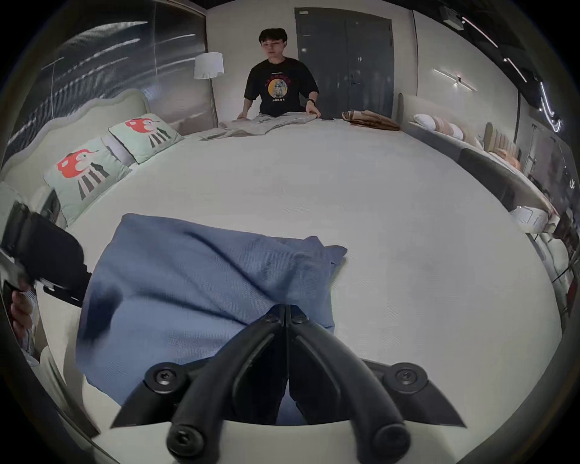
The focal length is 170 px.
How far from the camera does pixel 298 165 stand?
12.62 inches

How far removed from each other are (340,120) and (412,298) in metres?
1.084

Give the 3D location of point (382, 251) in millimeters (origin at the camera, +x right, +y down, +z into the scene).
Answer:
(94, 19, 158)

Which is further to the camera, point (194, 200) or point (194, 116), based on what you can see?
point (194, 116)

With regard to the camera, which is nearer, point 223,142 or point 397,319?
point 397,319

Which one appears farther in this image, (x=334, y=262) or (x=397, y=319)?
(x=334, y=262)

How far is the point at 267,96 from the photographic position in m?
1.103

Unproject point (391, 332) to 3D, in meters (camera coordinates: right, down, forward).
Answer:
(0.076, 0.075, 0.100)

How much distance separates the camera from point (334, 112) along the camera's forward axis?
7.086ft

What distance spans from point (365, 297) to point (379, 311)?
1.7 centimetres

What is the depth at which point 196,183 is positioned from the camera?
12.03 inches

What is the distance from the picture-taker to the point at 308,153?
378 millimetres

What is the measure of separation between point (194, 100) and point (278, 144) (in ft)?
7.524

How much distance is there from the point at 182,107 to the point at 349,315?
2474mm

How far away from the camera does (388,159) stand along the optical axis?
0.351m

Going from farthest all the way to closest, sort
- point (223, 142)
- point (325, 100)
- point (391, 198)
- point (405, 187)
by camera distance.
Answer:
point (325, 100) → point (223, 142) → point (405, 187) → point (391, 198)

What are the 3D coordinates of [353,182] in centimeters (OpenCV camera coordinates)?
(10.5, -8.3, 26.3)

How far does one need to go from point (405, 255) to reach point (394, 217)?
0.205 ft

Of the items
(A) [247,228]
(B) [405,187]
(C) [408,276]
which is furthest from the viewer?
(B) [405,187]

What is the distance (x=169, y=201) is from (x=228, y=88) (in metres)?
2.794

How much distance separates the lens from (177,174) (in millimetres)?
371

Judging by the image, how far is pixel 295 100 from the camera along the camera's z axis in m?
1.120

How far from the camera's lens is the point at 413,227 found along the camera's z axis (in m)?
0.180
